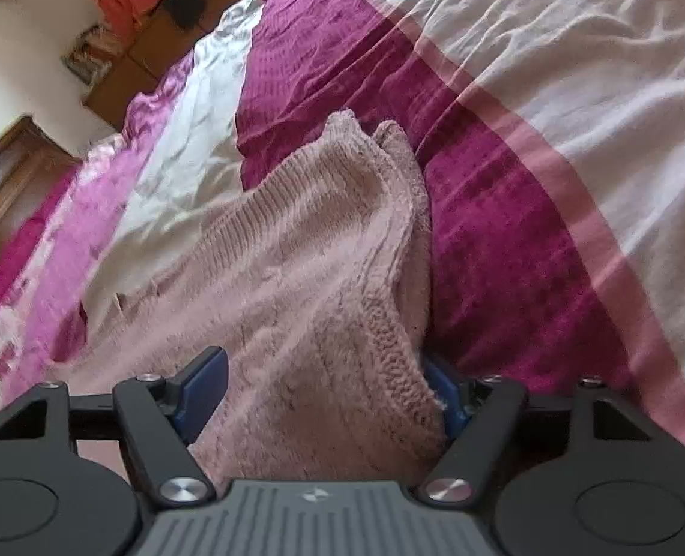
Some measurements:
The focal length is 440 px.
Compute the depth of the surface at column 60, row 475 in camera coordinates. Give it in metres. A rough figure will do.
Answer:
0.05
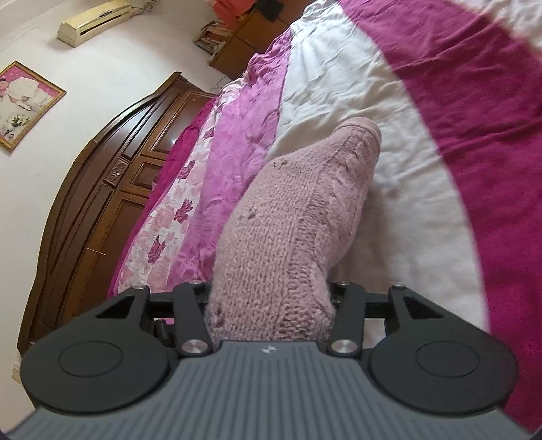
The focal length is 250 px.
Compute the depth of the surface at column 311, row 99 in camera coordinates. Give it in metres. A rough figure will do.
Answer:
0.47
